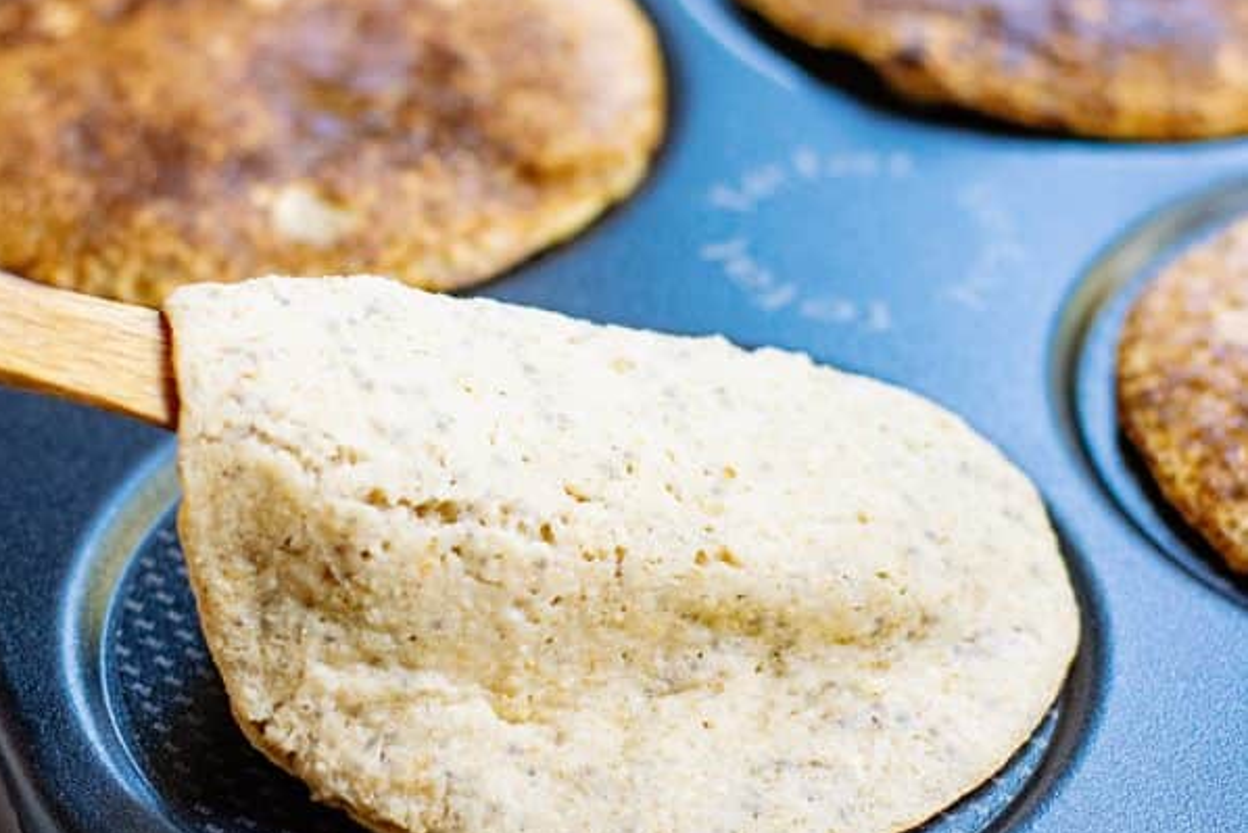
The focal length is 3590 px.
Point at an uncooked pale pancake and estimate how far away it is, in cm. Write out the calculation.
Location: (604, 587)
Opposite edges: (186, 485), (1052, 696)
Apparent span = √((1052 − 186)² + (696 − 485)²) = 891 px
True span ≈ 10.2 cm
Distance = focal length × true span / apparent span = 3590 × 10.2 / 891 = 41.1 cm
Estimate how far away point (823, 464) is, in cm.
42.3
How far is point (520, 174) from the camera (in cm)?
49.6
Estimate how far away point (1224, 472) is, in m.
0.450
